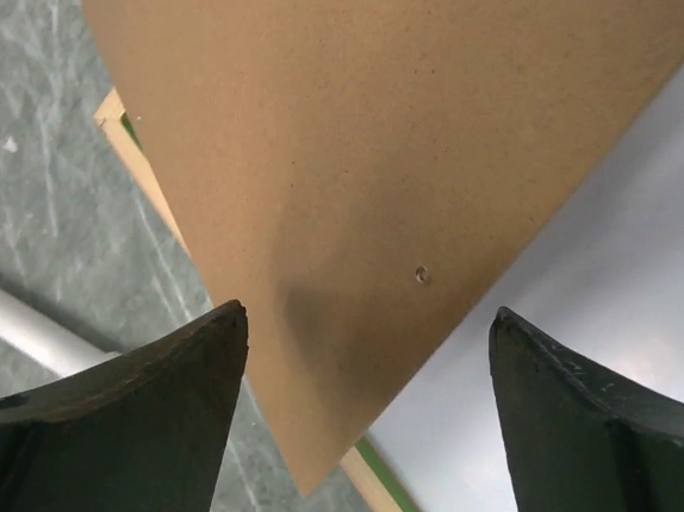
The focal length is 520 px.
Question: tool tip to the wood strip at pixel (374, 493), distance please
Give it in centimeters. Just the number.
Answer: 15.2

